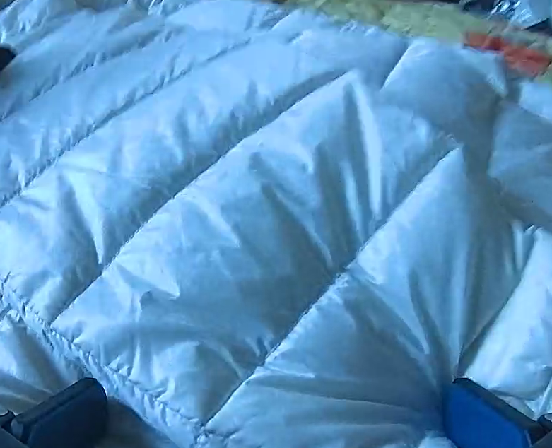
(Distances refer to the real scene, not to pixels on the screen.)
Operator: how far the spot at pixel (x=147, y=416) from the spot at pixel (x=7, y=345)
A rough figure will do.
Robot: 6 cm.
Operator: how far the spot at pixel (x=492, y=47) from the spot at pixel (x=514, y=381)
A rough figure will do.
Robot: 44 cm.
Operator: how far the spot at pixel (x=550, y=441) from the spot at pixel (x=483, y=412)
A rough figure will do.
Robot: 3 cm.
Operator: What distance separates the spot at pixel (x=483, y=412) from the camera? A rough figure will do.
Robot: 11 cm.
Operator: What distance separates the spot at pixel (x=492, y=47) from the camera? A rough figure will do.
Robot: 49 cm.
